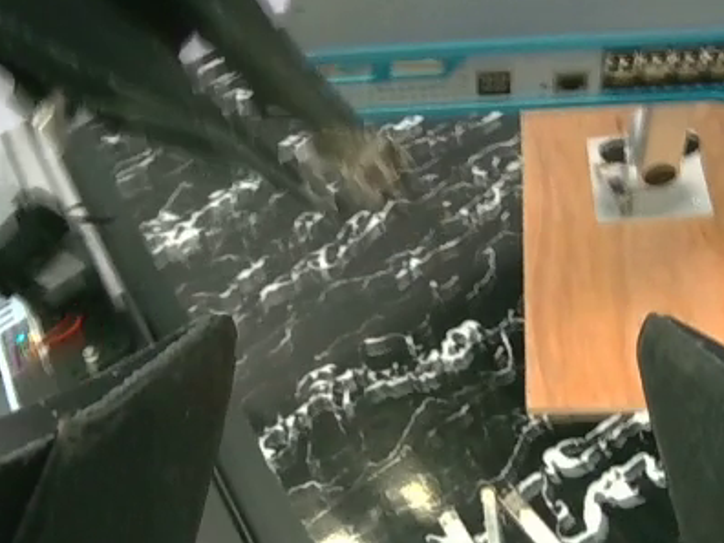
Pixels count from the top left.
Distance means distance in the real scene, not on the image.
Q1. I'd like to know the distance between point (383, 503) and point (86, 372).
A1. 30.6 centimeters

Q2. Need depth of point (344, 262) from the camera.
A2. 67.9 centimeters

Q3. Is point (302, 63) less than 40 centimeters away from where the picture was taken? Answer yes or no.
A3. yes

